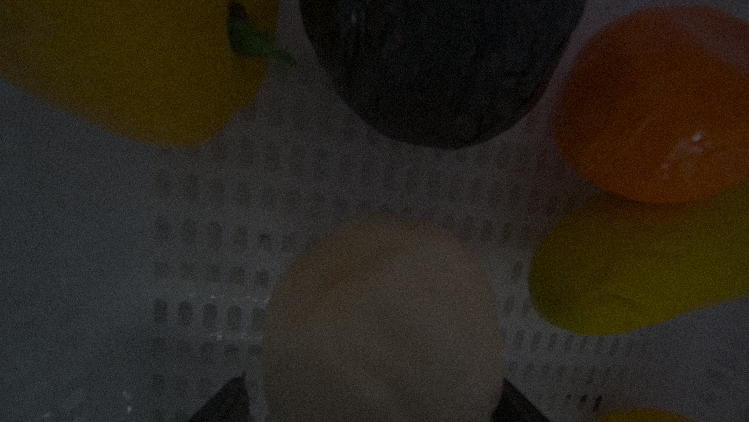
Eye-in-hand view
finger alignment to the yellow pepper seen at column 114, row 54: 1.8in to the left, 3.6in up
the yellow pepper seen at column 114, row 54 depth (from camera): 2.1in
